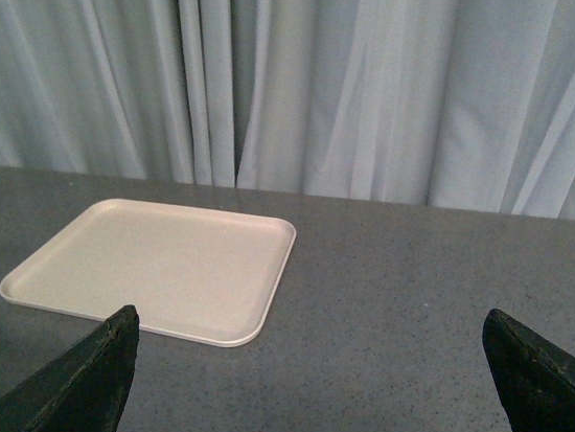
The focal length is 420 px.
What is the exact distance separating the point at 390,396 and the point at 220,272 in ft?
0.79

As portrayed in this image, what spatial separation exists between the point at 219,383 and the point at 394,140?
1.328 feet

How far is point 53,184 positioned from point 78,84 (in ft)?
0.60

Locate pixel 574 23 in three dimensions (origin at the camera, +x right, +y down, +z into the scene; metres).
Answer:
(0.309, -0.207, 0.458)

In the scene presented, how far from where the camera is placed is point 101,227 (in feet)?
1.93

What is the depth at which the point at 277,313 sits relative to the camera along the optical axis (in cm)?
43.9

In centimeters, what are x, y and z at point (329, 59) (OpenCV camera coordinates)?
(5.3, -19.8, 53.2)

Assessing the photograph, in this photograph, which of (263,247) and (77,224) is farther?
(77,224)

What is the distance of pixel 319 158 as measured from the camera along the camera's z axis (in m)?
0.62

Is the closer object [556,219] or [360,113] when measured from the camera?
[360,113]

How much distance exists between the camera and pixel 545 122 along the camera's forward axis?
52.0cm

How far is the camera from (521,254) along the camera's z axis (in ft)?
1.74

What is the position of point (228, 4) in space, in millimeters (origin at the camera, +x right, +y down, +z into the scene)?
(-76, -272, 539)

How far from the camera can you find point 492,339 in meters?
0.10

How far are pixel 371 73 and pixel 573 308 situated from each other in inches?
13.81

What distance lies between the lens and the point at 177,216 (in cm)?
61.1

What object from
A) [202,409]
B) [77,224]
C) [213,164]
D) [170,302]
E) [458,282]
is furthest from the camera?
[213,164]

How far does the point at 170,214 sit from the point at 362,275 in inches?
11.69

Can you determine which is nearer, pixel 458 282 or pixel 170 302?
pixel 170 302

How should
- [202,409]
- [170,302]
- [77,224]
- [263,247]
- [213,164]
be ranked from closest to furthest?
[202,409] < [170,302] < [263,247] < [77,224] < [213,164]

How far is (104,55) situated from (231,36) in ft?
0.65

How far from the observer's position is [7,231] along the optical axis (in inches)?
22.84

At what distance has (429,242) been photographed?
0.56 m
